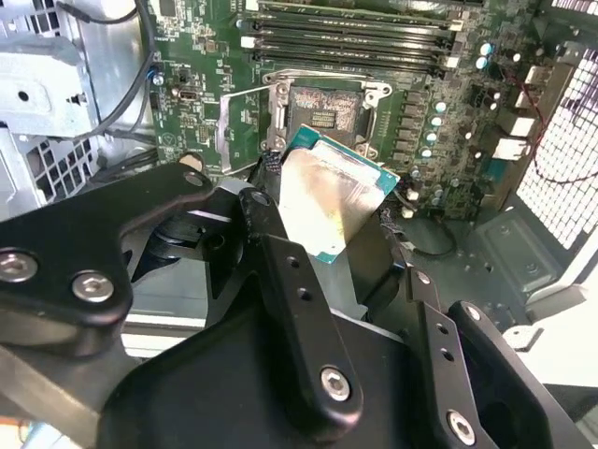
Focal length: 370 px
The range from the camera to the cpu cover at <239, 123> is 0.313 m.
The camera sees the point at <289, 117> at a depth of 0.304 m.
Looking through the camera, the point at <430, 19> is about 0.263 m away.
From the viewpoint, the point at <118, 54> is farther than the point at <32, 53> by approximately 0.087 m.
The camera is separated from the point at <145, 199> by 0.086 m.
